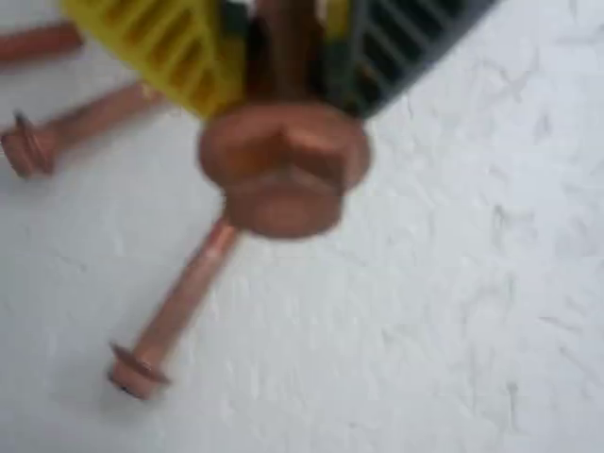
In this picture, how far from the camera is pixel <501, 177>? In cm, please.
Maybe 26.3 centimeters.
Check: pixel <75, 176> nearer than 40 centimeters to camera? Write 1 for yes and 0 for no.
1
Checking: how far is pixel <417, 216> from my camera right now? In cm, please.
Depth: 26.6 centimeters.
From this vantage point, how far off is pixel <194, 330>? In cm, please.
Close to 27.6 centimeters.
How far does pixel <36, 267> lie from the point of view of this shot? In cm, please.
Pixel <36, 267> sits about 27.6 centimeters away.
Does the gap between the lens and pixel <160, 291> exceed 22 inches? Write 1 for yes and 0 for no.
0
